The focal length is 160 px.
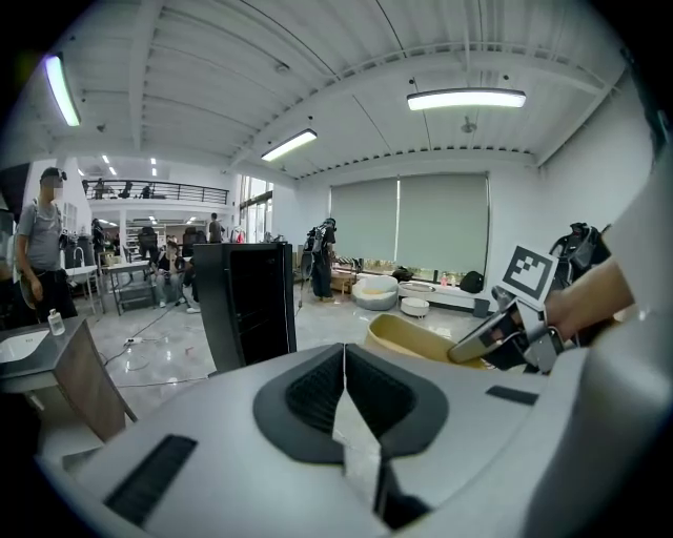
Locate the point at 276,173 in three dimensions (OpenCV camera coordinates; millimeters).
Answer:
(-1655, -2455, 3604)

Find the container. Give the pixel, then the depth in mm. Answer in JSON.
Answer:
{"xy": [421, 343], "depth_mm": 226}

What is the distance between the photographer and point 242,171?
114.02 inches

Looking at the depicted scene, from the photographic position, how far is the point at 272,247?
0.84 meters

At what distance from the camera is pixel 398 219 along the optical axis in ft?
10.26

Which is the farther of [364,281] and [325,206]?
[325,206]

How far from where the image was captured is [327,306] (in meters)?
2.70

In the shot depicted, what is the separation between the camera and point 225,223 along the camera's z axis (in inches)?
265.89

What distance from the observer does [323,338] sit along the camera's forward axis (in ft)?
5.66

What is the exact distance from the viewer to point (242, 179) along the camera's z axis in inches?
246.94

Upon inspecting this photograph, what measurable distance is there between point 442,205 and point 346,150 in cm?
213.2

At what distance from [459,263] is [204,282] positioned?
3.50 m

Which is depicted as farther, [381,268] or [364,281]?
[381,268]

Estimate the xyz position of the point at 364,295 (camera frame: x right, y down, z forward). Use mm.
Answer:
(424, 478, 2704)

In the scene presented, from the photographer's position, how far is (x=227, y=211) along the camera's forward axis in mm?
6744

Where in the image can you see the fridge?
(243, 305)

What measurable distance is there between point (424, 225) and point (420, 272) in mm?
964

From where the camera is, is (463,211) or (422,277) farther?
(422,277)

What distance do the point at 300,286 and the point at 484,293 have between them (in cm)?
382.0
